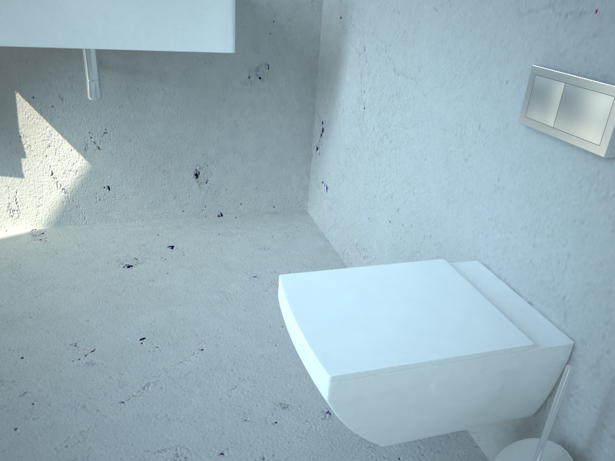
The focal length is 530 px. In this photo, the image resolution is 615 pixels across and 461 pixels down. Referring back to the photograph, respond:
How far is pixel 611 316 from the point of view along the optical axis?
2.65 feet

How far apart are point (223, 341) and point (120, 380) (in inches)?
10.9

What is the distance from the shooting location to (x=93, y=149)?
189cm

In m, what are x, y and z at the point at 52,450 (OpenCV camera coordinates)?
(-0.52, 0.45, 1.08)

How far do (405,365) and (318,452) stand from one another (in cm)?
45

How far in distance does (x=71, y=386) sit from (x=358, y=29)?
1.27 meters

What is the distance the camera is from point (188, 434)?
1141 millimetres

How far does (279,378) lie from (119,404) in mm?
374

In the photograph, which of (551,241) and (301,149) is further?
(301,149)

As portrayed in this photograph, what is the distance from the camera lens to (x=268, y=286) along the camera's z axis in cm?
170

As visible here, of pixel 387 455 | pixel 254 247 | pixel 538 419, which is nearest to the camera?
pixel 538 419

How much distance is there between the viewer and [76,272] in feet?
5.57

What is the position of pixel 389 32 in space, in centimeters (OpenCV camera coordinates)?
(22, -53, 143)

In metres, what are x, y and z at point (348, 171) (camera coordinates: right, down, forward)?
(0.14, -0.20, 1.79)

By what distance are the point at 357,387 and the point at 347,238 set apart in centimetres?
108

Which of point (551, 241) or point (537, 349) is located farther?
point (551, 241)

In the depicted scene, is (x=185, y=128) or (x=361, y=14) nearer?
(x=361, y=14)

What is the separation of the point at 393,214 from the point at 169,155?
93cm

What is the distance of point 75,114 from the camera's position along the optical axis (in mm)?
1820

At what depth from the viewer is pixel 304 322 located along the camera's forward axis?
2.82 feet

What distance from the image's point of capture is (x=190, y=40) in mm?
1452

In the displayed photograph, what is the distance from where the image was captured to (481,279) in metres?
1.05

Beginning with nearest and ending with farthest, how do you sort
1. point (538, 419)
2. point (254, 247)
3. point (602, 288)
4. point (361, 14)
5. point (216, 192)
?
point (602, 288) < point (538, 419) < point (361, 14) < point (254, 247) < point (216, 192)
